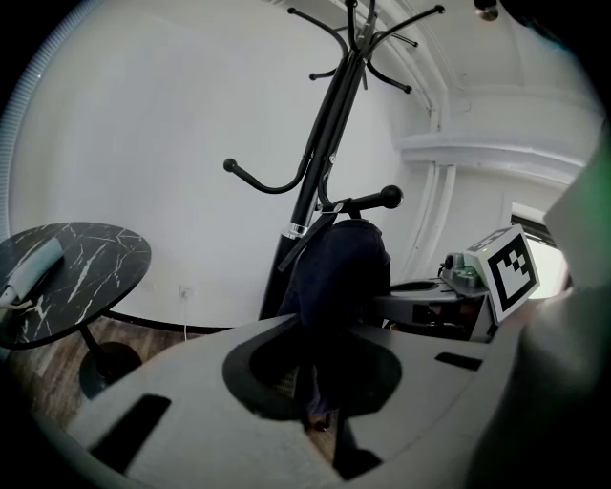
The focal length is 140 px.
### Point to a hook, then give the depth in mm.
(368, 201), 136mm

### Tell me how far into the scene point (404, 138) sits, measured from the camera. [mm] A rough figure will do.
1088mm, roughly.

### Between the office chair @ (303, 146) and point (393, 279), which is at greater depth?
This photo doesn't show any office chair.

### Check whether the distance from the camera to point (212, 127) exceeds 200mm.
yep

